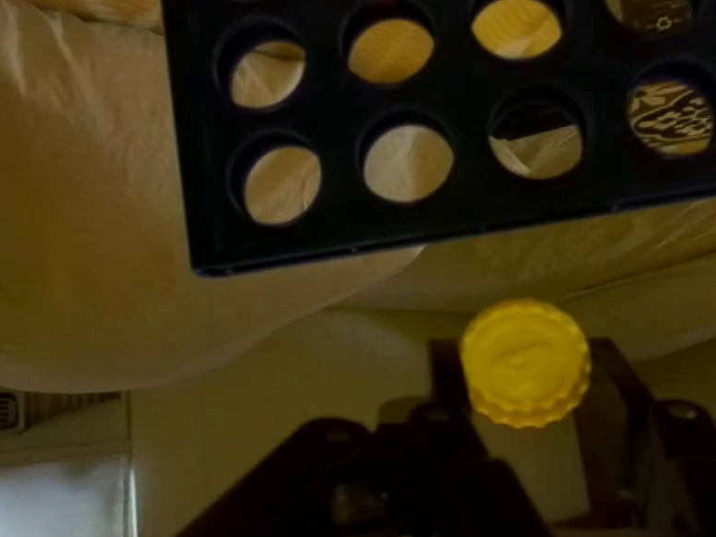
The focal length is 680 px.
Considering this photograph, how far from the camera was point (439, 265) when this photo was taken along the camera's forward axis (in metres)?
1.280

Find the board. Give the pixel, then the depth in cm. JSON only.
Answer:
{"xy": [594, 73], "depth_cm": 17.1}

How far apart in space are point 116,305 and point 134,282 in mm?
26

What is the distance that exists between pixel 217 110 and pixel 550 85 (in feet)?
0.288

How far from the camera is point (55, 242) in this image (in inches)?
18.84

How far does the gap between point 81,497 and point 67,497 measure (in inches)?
0.99

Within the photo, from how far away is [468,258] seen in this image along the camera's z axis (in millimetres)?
1242

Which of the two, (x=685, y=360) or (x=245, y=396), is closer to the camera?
(x=245, y=396)

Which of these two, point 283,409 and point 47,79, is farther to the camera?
point 283,409

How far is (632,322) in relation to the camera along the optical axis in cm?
134.1

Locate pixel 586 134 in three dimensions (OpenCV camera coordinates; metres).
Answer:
(0.058, -0.034, 0.171)

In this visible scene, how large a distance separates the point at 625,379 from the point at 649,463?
0.072ft

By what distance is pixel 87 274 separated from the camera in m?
0.492

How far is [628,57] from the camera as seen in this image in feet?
0.557

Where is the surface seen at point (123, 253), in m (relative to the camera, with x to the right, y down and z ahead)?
(-0.162, -0.010, 0.487)

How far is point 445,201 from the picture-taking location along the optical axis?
174mm

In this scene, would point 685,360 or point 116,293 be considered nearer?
point 116,293

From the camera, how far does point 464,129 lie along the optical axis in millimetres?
176
